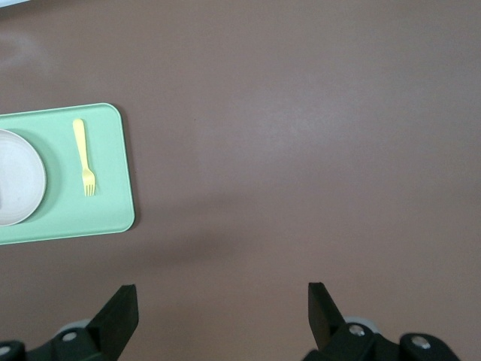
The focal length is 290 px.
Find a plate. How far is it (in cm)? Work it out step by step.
Location: (19, 180)
Opposite edges: (23, 138), (23, 220)
Apparent span = 220 - 138 = 82 px
Real span ≈ 16.7 cm
Depth = focal length · real span / apparent span = 290 · 16.7 / 82 = 59.1 cm
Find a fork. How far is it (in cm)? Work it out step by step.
Location: (83, 156)
Opposite edges: (78, 119), (91, 195)
Apparent span = √((91 - 78)² + (195 - 119)²) = 77 px
Real span ≈ 15.8 cm
Depth = focal length · real span / apparent span = 290 · 15.8 / 77 = 59.5 cm
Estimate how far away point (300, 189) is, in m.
0.59
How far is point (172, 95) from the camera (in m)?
0.58
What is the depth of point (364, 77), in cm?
57.2
